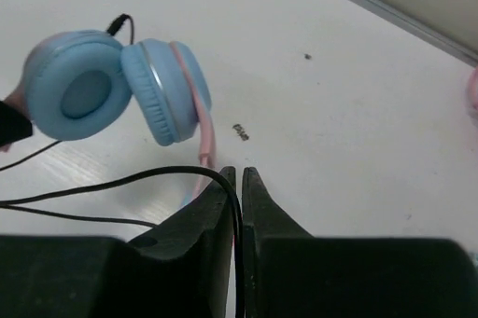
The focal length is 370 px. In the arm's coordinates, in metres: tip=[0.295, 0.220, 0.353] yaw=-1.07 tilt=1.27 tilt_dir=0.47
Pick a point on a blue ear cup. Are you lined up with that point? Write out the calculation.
Blue ear cup: at (77, 90)
Where the gripper would land if lowered vertically: (219, 247)
Offset right in the picture: about -0.115 m
Offset up in the picture: about 0.092 m
Picture right, in the arm's axes = (cos(yaw), sin(yaw)) = (cos(-1.07), sin(-1.07)) = (0.480, -0.877)
Picture up, in the arm's axes = (-sin(yaw), cos(yaw)) = (0.877, 0.480)
Move = offset right * picture right + offset up * picture up = -0.115 * (0.480, -0.877) + 0.092 * (0.877, 0.480) = (0.025, 0.145) m
Goal = tip + move = (0.295, 0.220) + (0.025, 0.145) = (0.320, 0.365) m
Distance to move = sqrt(0.025^2 + 0.145^2) = 0.147 m
Lined up (within 0.02 m)? 0.147 >= 0.02, so no
